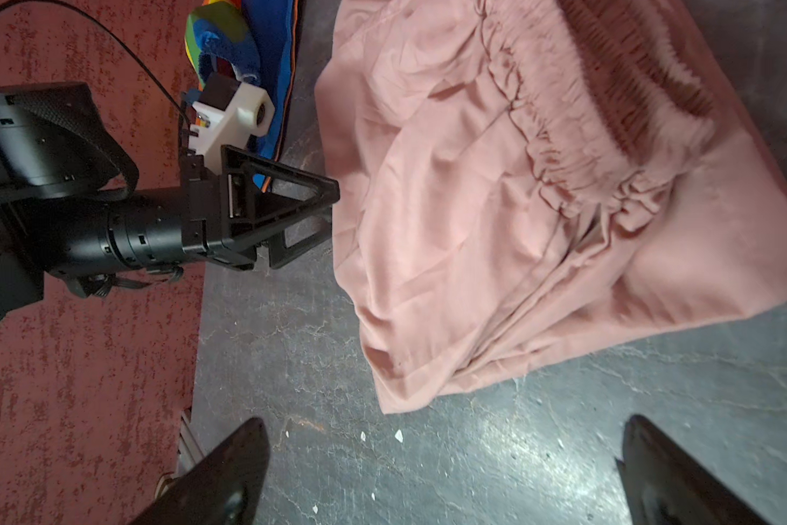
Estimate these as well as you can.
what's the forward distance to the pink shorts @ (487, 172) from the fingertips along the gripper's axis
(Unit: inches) 5.2 in
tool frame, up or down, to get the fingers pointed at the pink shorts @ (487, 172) up
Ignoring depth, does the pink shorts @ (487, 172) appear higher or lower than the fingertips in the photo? higher
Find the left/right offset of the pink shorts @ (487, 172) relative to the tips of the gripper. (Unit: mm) right 29 mm
